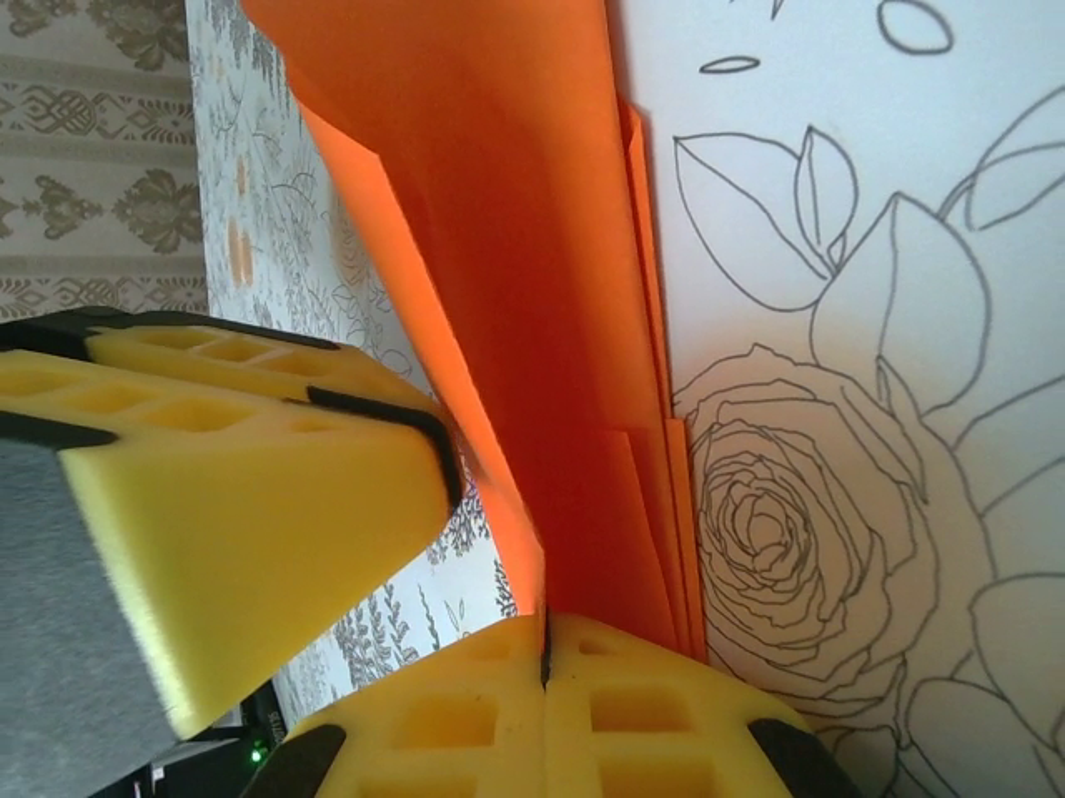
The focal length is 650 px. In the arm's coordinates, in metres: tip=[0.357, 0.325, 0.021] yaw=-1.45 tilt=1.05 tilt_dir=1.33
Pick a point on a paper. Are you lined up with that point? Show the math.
Paper: at (859, 157)
Spot straight below the gripper: (545, 645)
Error right in the picture ≈ 0.041 m
Error up in the picture ≈ 0.061 m
Picture right, in the arm's axes = (cos(yaw), sin(yaw)) = (cos(-1.45), sin(-1.45)) = (0.121, -0.993)
Picture up, in the arm's axes = (-sin(yaw), cos(yaw)) = (0.993, 0.121)
Move = error right · picture right + error up · picture up = 0.041 · (0.121, -0.993) + 0.061 · (0.993, 0.121) = (0.066, -0.033) m
New position = tip + move = (0.357, 0.325) + (0.066, -0.033) = (0.423, 0.292) m
Distance to move = √(0.066² + (-0.033)²) = 0.074 m
Lined up (within 0.02 m)? 0.074 ≥ 0.02, so no
